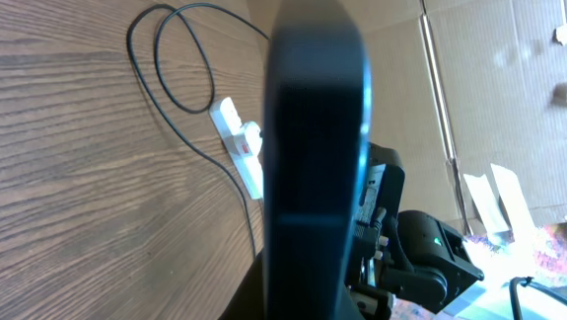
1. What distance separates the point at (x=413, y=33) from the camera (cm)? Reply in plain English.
The photo places the point at (x=413, y=33) at a depth of 81.8 centimetres.
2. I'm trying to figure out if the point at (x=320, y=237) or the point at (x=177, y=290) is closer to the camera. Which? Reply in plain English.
Measured from the camera, the closer of the point at (x=320, y=237) and the point at (x=177, y=290) is the point at (x=320, y=237).
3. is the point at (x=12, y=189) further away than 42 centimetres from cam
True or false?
False.
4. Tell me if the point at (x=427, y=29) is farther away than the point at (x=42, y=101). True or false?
True.
